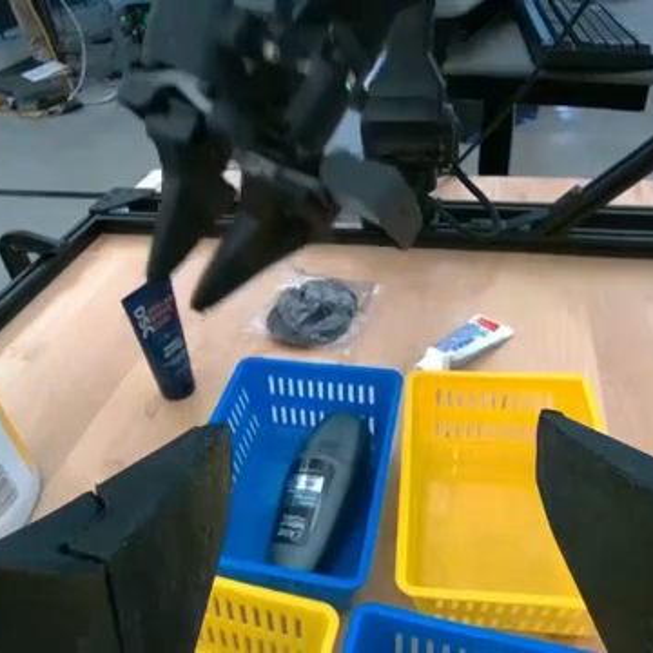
In the wrist camera view, aligning the jaws with the dark grey deodorant stick at (320, 490) takes a move of one inch to the left and six inches down.
Projected onto the approach axis, the distance from the fingertips to the dark grey deodorant stick at (320, 490) comes to eight inches.
